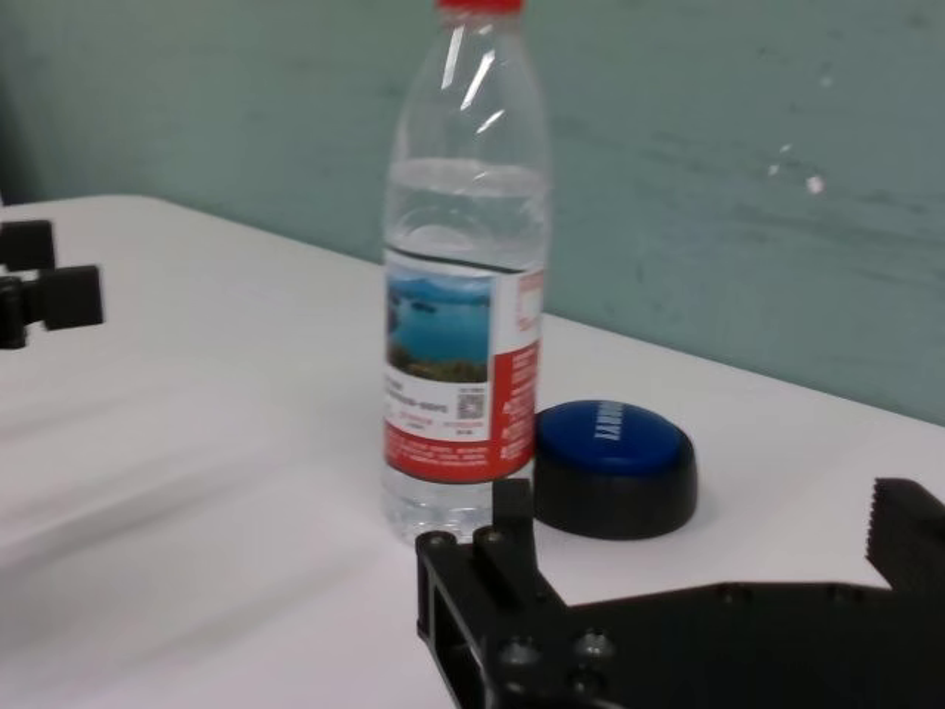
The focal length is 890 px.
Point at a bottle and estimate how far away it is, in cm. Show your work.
Pixel: (467, 213)
Edges: (385, 269), (542, 270)
Apparent span = √((542 - 385)² + (270 - 269)²) = 157 px
True span ≈ 5.8 cm
Distance from the camera = focal length · true span / apparent span = 890 · 5.8 / 157 = 32.9 cm
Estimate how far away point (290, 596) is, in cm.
33.6
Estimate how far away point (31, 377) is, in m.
0.509
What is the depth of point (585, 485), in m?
0.376
